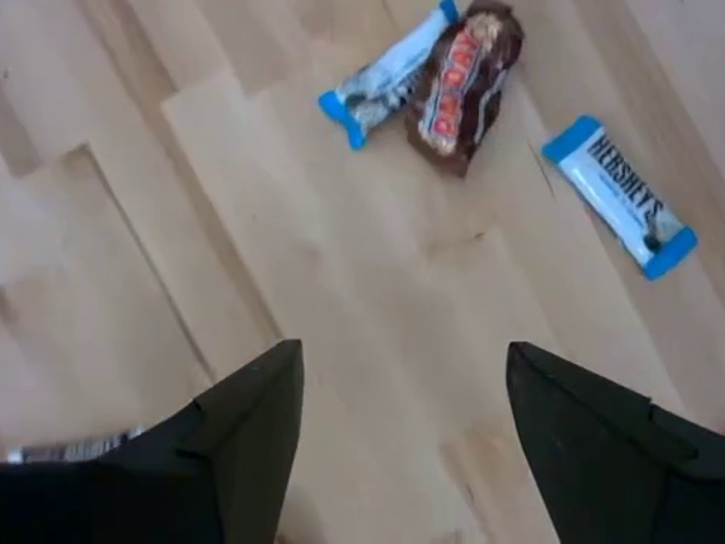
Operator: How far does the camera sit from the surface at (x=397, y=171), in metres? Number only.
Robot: 0.264
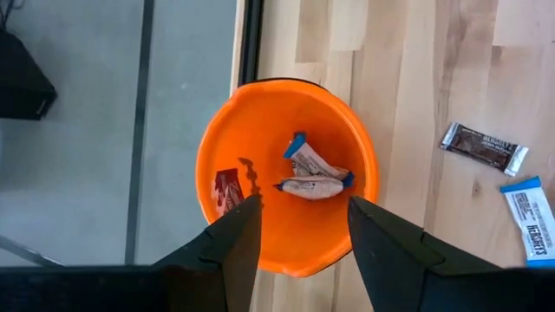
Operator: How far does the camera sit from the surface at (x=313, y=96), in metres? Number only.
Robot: 0.231
